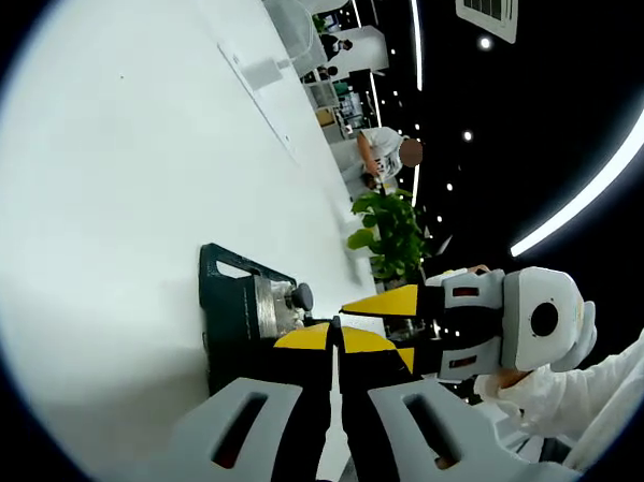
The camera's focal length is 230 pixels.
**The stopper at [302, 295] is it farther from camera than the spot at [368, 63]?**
No

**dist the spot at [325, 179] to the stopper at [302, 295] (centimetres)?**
Roughly 67.4cm.

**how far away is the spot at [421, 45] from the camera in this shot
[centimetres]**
Roughly 295.2cm from the viewpoint.

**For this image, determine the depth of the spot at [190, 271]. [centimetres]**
About 13.0cm from the camera.

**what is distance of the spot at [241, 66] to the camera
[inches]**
It's roughly 10.0in from the lens.

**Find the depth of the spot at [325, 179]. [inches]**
Looks like 30.1in.

